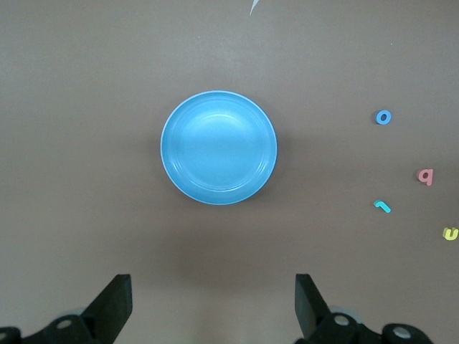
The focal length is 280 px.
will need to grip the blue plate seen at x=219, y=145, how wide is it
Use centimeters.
20 cm
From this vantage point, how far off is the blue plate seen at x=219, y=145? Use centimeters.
Maybe 49 cm.
